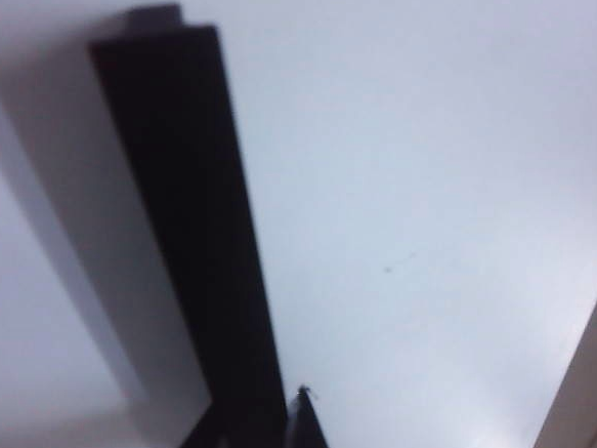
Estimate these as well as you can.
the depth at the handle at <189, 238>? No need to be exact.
7 cm
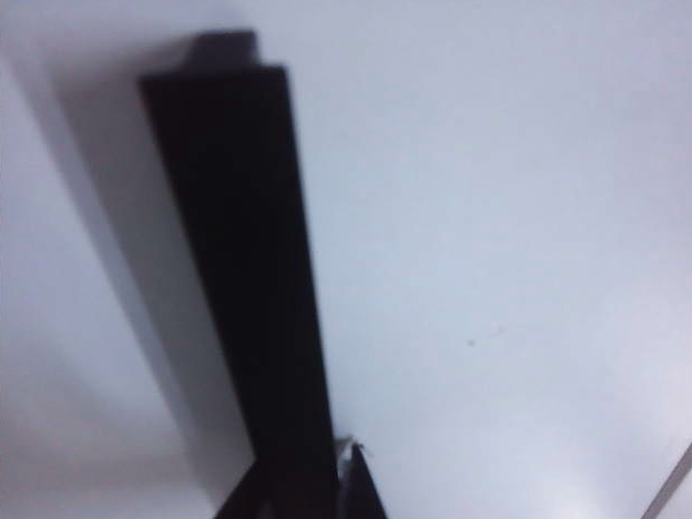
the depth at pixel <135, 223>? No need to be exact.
7 cm
